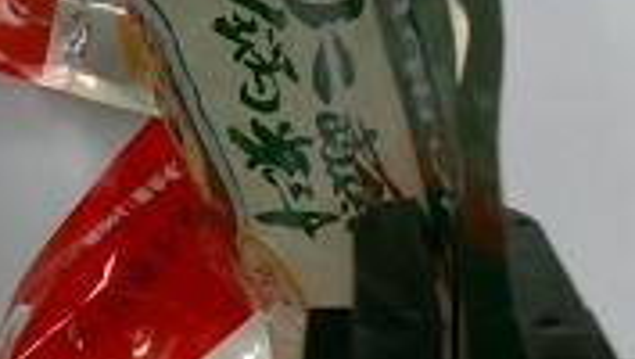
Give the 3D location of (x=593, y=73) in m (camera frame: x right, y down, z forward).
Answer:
(0.106, -0.040, 0.293)

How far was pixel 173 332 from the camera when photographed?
8.98 inches

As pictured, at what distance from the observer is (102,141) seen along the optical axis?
0.848ft

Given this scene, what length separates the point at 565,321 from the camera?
80 millimetres

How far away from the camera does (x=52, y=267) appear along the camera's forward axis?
23.2cm

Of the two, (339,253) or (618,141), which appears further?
(618,141)

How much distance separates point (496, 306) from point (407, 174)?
0.094 ft

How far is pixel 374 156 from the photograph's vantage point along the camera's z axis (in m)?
0.111

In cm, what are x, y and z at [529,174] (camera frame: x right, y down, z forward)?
(7.7, -0.2, 27.8)

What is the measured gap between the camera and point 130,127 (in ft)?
0.856

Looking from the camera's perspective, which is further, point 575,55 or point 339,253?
point 575,55

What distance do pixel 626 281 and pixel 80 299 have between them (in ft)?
0.605

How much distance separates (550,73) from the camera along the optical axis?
29.0 cm

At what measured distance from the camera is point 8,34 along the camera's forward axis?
239mm

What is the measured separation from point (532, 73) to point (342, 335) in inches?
8.86

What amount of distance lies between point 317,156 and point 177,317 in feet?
0.371

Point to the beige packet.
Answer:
[267, 55]

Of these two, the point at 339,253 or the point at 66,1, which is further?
the point at 66,1
